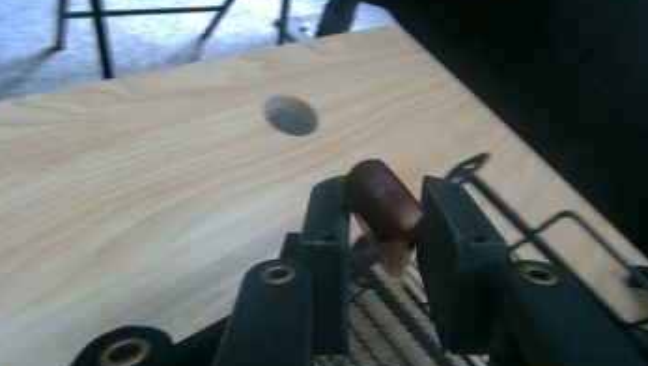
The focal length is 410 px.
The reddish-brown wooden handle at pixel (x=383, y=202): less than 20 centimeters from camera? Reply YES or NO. YES
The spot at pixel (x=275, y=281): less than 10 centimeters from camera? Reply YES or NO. YES
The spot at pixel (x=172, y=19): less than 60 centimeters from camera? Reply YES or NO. NO
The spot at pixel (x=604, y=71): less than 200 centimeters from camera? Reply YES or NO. YES
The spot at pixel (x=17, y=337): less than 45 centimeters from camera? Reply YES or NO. YES
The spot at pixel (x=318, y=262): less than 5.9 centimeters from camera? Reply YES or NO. NO
